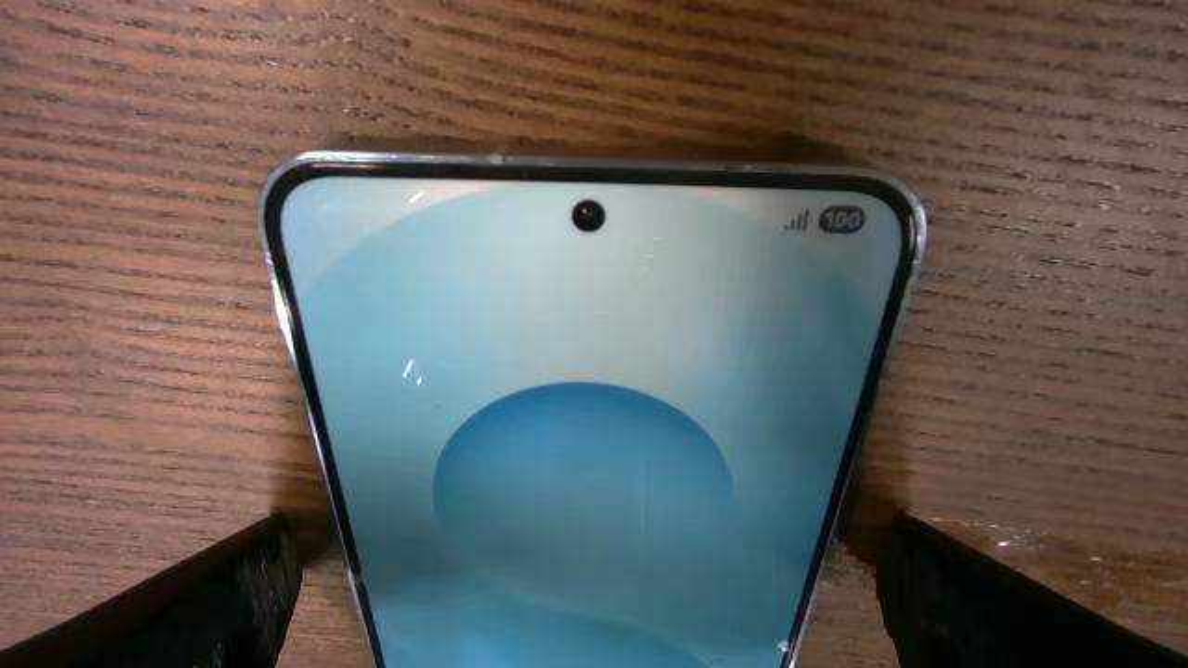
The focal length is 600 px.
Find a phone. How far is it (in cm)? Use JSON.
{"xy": [591, 331], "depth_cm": 7.0}
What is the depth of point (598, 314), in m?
0.069
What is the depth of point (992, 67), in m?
0.063
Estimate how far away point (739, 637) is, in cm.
10.0
